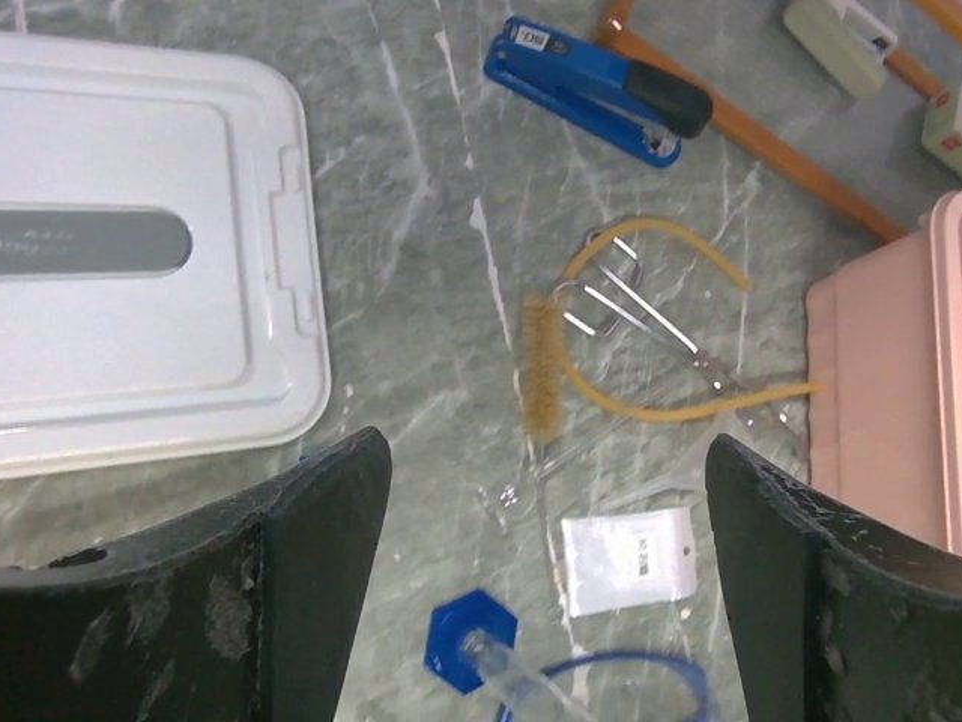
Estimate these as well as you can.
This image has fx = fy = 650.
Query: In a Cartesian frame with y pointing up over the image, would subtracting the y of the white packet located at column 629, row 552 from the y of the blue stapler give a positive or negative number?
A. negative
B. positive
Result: B.
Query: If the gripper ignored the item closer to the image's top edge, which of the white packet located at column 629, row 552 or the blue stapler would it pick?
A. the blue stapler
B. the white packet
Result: B.
